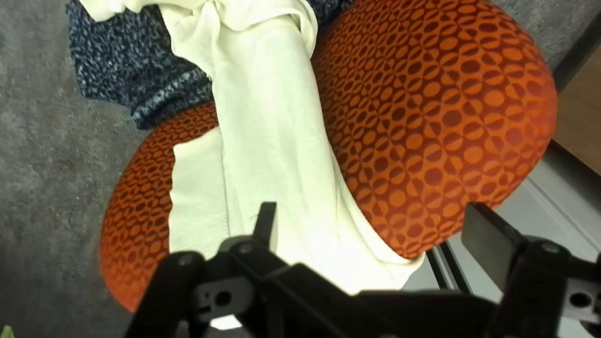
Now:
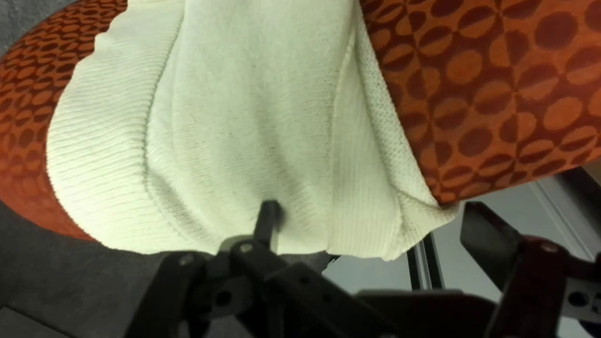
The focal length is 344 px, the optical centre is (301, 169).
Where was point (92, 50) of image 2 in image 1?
[170, 203]
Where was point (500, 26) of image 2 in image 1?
[412, 176]
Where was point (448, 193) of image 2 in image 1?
[412, 254]
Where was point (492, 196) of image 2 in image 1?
hidden
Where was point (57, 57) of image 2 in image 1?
[150, 214]
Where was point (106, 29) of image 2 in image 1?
[170, 181]
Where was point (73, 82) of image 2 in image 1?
[172, 232]
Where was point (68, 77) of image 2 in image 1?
[166, 228]
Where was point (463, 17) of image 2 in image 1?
[393, 172]
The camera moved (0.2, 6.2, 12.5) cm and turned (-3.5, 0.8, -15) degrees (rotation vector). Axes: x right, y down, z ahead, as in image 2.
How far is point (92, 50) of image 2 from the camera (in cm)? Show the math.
Same point in image 1: (170, 203)
Lens distortion: small
With the camera's turn undone = (170, 203) rotated by (3.5, -0.8, 15) degrees = (163, 146)
Disparity in y = 146 − 50 = 96 px
Pixels from centre = 146 − 169 = -23 px
Depth = (focal length × move down − pixels from centre × move ahead) ÷ disparity = (344 × 6.2 − (-23) × 12.5) ÷ 96 = (2132.8 − (-287.5)) ÷ 96 = 2420.3 ÷ 96 = 25.2 cm
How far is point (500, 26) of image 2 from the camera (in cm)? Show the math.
Same point in image 1: (412, 176)
Lens distortion: small
With the camera's turn undone = (412, 176) rotated by (3.5, -0.8, 15) degrees = (404, 183)
Disparity in y = 183 − 26 = 157 px
Pixels from centre = 183 − 169 = 14 px
Depth = (focal length × move down − pixels from centre × move ahead) ÷ disparity = (344 × 6.2 − 14 × 12.5) ÷ 157 = (2132.8 − 175) ÷ 157 = 1957.8 ÷ 157 = 12.5 cm
